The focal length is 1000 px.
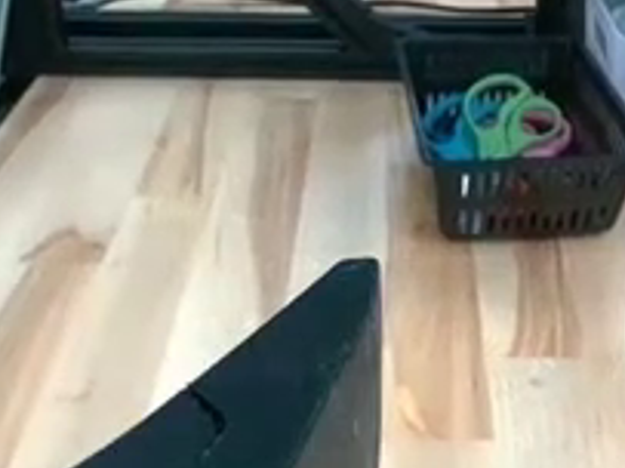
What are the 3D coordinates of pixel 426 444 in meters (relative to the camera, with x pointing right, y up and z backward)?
(0.044, -0.079, -0.385)

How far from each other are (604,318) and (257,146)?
0.781 ft

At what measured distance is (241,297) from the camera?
469 mm

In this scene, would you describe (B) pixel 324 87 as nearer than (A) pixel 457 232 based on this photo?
No

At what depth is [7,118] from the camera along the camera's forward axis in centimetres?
62.9

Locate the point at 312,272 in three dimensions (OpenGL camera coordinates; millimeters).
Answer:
(1, -17, -484)

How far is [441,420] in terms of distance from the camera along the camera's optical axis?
1.297 feet

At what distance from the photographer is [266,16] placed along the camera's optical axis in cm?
71.3

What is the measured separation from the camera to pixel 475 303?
1.500 feet

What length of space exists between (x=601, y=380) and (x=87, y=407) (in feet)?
0.672

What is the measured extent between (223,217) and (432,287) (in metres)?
0.122

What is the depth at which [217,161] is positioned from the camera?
0.577m

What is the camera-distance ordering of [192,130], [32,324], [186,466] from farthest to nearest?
[192,130] → [32,324] → [186,466]

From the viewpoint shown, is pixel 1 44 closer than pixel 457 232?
No

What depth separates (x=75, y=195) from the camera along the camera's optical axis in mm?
550

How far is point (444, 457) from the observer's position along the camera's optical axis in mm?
380

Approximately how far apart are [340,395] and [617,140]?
0.448 meters
